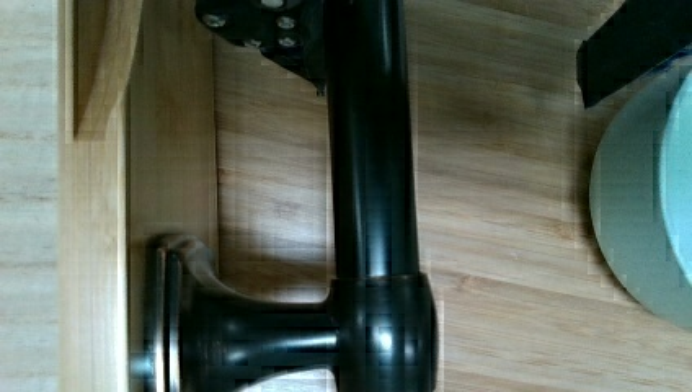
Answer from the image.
**Question:** How far is the point at (227, 224) from where the picture was taken?
**Answer:** about 19 cm

**Question:** please estimate depth for the point at (565, 291)
**Answer:** about 20 cm

**Question:** What's the camera depth reading for the point at (441, 219)?
**Answer:** about 20 cm

**Question:** Range to the point at (25, 79)?
**Answer:** about 19 cm

**Question:** For this image, determine the depth of the point at (317, 173).
**Answer:** about 20 cm

**Question:** how far away is the point at (441, 219) from the point at (565, 291)
**Answer:** about 6 cm

**Question:** Estimate the distance that separates the point at (317, 173) and the point at (25, 79).
**Answer:** about 11 cm

